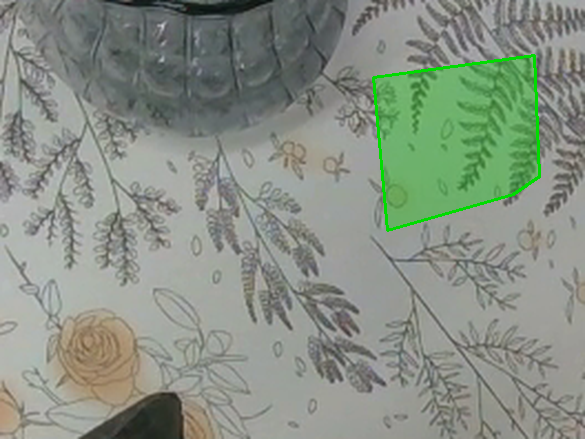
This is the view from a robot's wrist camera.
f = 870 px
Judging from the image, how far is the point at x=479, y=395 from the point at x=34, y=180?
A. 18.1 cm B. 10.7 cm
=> A
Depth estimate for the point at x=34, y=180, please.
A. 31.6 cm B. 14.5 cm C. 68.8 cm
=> A
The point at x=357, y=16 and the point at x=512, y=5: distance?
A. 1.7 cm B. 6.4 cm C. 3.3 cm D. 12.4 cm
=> B
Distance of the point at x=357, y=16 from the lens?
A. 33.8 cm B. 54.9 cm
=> A
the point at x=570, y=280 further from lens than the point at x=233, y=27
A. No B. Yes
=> B
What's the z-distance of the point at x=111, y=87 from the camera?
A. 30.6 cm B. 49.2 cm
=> A
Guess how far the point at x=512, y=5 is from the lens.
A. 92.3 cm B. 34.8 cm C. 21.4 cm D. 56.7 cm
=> B
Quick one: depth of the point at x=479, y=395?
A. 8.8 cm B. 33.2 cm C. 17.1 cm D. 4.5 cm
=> B
